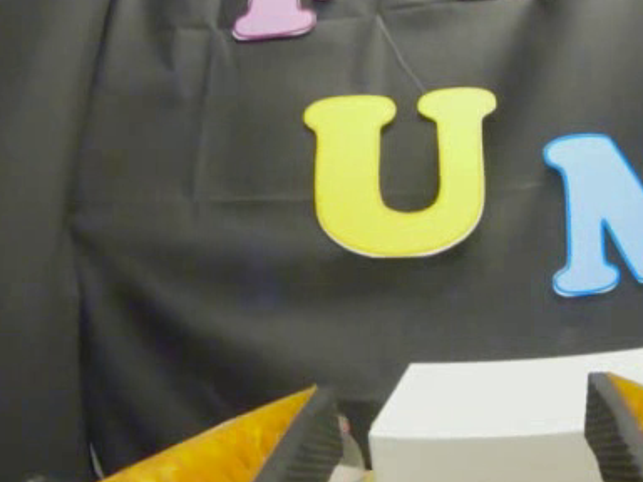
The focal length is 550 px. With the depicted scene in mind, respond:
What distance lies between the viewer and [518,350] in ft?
2.846

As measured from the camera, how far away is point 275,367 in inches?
37.69

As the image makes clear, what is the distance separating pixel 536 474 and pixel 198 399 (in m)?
0.701

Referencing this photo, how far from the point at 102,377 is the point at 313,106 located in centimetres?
77.4

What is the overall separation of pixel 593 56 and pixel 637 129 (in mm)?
192

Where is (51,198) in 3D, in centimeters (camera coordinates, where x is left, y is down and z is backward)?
(55.7, -6.9, -99.6)

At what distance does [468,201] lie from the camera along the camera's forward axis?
2.955 ft

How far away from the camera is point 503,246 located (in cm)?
88.9

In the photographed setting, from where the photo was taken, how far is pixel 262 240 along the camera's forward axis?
3.186 ft

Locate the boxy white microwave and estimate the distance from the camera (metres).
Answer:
(536, 469), 0.478 metres

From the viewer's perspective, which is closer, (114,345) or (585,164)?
(585,164)

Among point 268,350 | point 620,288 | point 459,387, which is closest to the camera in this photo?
point 459,387

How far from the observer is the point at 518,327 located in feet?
2.858

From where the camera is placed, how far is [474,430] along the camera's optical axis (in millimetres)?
504

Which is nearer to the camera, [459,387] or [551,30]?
[459,387]

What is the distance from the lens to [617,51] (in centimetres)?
86.4

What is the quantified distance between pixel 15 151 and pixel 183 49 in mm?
444

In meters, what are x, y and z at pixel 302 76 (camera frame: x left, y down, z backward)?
(0.047, -0.365, -1.017)
